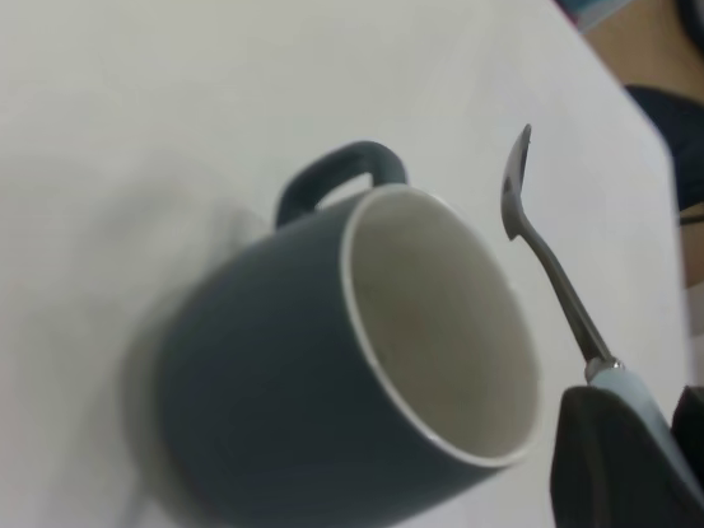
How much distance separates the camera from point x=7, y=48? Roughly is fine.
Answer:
0.26 m
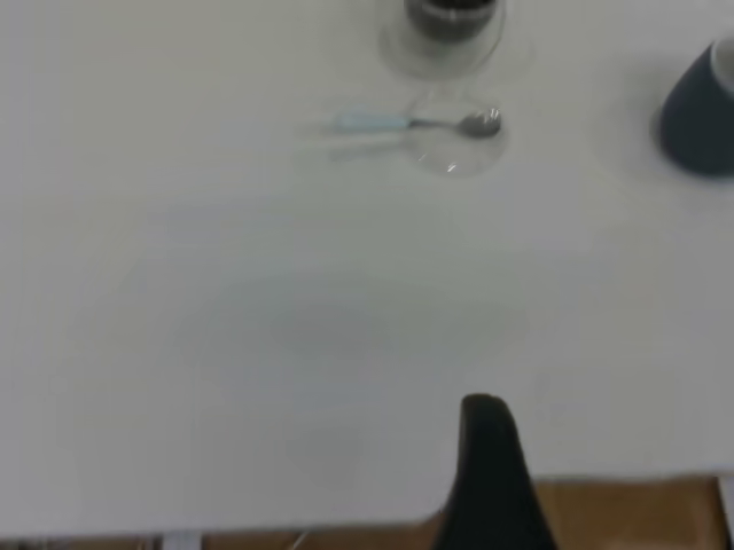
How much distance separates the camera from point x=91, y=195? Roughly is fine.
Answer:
0.53 m
